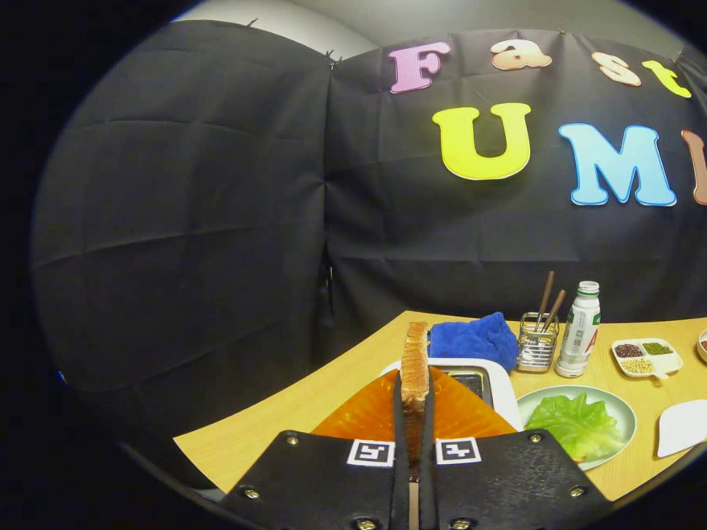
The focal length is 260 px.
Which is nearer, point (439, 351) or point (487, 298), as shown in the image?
point (439, 351)

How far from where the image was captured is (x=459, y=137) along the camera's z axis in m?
0.678

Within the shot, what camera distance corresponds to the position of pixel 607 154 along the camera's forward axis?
1.320 feet

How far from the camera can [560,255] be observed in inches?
21.64

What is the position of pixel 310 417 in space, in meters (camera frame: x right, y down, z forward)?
(-0.083, 0.269, 0.345)

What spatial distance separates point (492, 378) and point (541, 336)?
27.4 centimetres

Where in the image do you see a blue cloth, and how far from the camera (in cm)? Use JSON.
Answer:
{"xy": [475, 339], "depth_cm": 44.4}

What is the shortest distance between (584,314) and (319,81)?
1.287 meters

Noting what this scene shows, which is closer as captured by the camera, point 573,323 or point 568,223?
point 573,323

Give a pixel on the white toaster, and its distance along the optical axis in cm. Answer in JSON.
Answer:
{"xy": [493, 380], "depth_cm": 18.1}

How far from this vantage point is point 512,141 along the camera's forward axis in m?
0.581

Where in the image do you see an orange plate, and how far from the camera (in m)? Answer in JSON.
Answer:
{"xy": [369, 413], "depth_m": 0.091}

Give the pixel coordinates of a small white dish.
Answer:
(686,426)

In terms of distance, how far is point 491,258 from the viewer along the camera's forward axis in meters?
0.677

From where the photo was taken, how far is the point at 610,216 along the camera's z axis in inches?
17.32

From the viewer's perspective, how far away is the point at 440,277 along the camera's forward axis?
2.566 feet

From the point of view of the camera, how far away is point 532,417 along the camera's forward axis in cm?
23.7

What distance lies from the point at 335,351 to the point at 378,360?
0.629 metres

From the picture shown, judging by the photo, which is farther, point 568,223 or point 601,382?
point 568,223

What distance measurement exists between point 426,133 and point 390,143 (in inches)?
5.30

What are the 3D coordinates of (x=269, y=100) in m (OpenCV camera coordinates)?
(-0.351, -0.667, 0.741)

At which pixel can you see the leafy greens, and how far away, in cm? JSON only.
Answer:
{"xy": [577, 425], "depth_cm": 18.0}

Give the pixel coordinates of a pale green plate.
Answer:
[622, 417]
